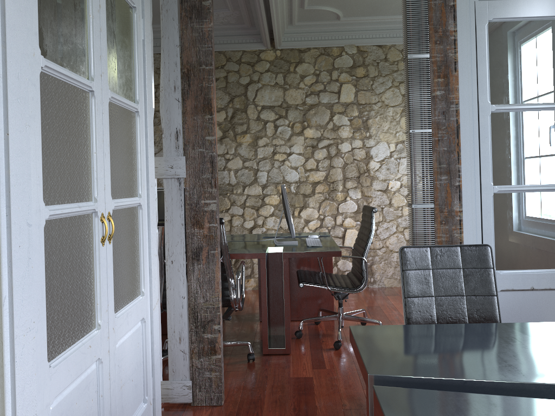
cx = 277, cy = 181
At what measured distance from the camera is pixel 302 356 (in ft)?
11.1

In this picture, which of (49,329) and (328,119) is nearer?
(49,329)

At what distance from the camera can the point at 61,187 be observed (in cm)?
148

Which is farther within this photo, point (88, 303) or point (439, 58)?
point (439, 58)

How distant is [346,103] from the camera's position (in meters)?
5.53

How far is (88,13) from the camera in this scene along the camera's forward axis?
1717mm

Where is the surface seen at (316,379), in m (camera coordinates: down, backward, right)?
(1.24, -2.99, 0.24)

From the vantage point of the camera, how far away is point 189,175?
2.68 metres

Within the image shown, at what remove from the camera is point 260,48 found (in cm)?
554

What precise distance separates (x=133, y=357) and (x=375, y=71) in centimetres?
436

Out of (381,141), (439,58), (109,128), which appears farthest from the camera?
(381,141)

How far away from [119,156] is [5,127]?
2.69 feet

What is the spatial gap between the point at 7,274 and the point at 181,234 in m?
1.52

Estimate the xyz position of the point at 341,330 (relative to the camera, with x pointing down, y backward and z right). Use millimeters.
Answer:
(1232, -3951, 529)

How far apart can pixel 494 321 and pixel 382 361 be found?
35.4 inches

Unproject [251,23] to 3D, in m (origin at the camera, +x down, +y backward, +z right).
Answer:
(-1.74, -5.28, -0.28)

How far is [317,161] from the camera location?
5531 millimetres

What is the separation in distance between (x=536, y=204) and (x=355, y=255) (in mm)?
1608

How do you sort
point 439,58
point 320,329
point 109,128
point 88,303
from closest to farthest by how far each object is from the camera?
1. point 88,303
2. point 109,128
3. point 439,58
4. point 320,329

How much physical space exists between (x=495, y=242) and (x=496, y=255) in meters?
0.07

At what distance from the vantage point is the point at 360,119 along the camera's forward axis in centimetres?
551

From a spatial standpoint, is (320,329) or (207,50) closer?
(207,50)

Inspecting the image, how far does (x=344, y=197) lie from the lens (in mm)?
5510
